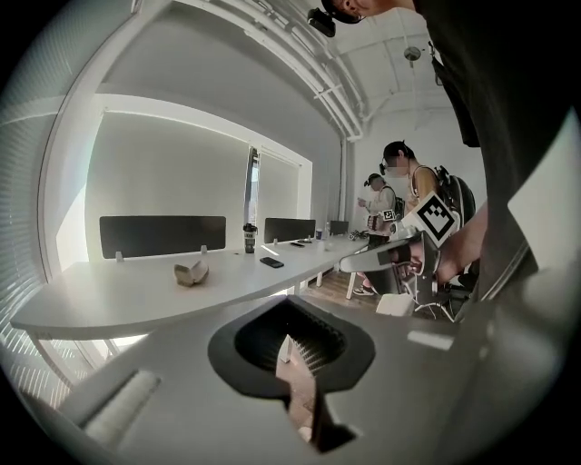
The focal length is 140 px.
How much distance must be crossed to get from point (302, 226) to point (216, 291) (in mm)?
1204

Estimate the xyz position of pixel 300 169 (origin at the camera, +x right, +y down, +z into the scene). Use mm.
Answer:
(167, -870, 1822)

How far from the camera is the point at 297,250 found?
3.641 feet

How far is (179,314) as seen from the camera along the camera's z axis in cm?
28.6

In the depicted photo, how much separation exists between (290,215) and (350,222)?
5.432 ft

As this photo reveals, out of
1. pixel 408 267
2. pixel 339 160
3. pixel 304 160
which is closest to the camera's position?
pixel 408 267

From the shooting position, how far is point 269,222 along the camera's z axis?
1195 millimetres

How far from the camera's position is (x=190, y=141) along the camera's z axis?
81.3 centimetres

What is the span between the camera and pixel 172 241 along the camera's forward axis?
2.214 feet

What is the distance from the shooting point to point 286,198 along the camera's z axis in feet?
5.512

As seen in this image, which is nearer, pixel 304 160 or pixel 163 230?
pixel 163 230

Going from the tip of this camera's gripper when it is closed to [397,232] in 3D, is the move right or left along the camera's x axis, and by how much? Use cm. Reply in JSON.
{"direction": "right", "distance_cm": 17.0}

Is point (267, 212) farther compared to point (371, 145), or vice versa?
point (371, 145)

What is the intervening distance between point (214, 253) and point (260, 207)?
2.338 ft

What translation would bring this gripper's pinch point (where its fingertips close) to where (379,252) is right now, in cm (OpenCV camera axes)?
(12.0, -2.2, 6.3)

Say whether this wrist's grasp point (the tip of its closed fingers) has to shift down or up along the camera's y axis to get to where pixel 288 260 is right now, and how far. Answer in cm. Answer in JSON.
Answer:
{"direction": "down", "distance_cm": 13.2}

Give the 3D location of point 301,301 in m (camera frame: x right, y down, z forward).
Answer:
(0.010, 0.053, 0.096)

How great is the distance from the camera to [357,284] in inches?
70.49

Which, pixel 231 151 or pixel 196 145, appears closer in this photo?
pixel 196 145

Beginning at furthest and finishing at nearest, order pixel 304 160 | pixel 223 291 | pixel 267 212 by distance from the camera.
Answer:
1. pixel 304 160
2. pixel 267 212
3. pixel 223 291

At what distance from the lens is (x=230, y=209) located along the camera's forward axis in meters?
1.146

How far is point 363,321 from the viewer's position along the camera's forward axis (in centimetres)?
6.1

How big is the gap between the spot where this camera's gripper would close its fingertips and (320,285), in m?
1.985

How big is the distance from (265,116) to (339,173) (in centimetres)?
184.3

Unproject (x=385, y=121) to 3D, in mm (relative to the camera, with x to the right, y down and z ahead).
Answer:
(2168, -2479, 2199)

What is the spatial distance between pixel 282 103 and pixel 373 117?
101.61 inches

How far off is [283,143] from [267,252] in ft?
3.842
